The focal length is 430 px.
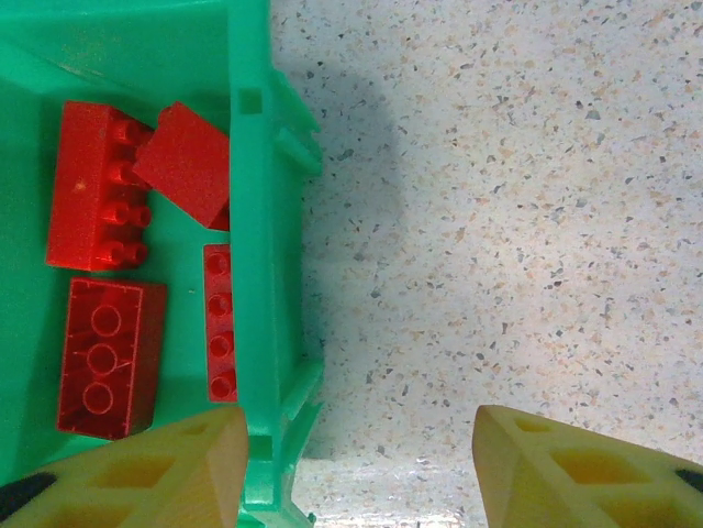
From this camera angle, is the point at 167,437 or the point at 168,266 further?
the point at 168,266

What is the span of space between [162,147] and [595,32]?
0.18 m

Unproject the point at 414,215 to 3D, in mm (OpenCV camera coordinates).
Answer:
(26, -23, 182)

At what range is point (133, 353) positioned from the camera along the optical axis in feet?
0.58

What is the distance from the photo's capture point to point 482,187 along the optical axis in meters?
0.18

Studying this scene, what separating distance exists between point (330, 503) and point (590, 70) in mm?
213

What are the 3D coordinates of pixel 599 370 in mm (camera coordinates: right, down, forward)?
(101, 42, 174)

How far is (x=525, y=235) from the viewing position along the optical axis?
0.18m

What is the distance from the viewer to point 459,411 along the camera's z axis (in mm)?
182

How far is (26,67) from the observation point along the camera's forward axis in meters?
0.14

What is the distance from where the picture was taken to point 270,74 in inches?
4.41

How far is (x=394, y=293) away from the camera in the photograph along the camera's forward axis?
7.26 inches

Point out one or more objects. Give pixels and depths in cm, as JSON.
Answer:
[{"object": "green bin", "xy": [253, 198], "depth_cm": 10.9}]

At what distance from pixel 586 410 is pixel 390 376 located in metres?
0.08

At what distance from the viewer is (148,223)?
0.19 m

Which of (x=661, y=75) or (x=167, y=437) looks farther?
(x=661, y=75)

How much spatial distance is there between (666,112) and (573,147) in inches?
1.45
